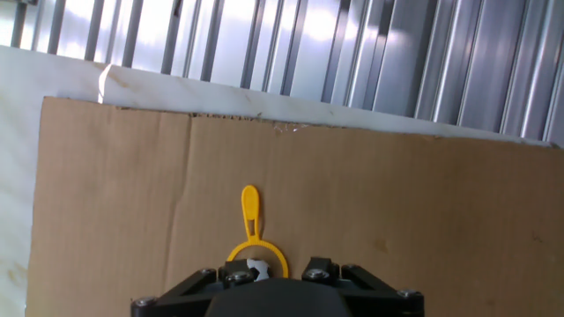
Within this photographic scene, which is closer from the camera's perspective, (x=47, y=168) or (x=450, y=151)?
(x=450, y=151)

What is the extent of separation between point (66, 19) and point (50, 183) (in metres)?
0.162

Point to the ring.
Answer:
[250,211]

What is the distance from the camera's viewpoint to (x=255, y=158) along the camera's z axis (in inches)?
14.85

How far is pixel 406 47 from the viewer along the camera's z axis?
37.4 cm

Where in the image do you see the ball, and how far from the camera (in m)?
(259, 266), 0.355 m

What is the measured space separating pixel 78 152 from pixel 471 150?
0.370 meters

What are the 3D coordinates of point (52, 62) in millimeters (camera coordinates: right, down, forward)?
(-229, -91, 395)

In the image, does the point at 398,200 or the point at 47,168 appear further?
the point at 47,168

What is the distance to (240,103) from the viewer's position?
384 mm

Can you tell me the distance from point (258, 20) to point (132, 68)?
132 millimetres

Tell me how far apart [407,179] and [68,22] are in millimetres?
362

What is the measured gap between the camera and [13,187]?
1.312ft

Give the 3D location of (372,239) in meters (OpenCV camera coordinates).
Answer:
(0.081, 0.078, 0.370)

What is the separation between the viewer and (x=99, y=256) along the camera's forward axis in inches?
15.34

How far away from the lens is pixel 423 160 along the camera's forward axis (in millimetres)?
367

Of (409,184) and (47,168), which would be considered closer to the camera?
(409,184)

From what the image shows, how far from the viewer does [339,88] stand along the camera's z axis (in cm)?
37.9

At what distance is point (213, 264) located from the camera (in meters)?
0.382
